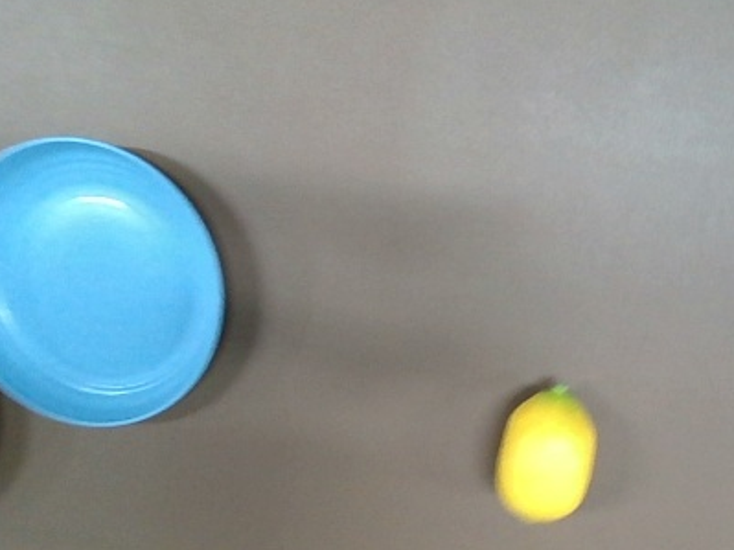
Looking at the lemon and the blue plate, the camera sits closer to the lemon.
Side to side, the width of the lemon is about 6.0 cm.
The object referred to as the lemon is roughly 9.0 cm long.
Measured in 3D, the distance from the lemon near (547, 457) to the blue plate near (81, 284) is 34.5 cm.
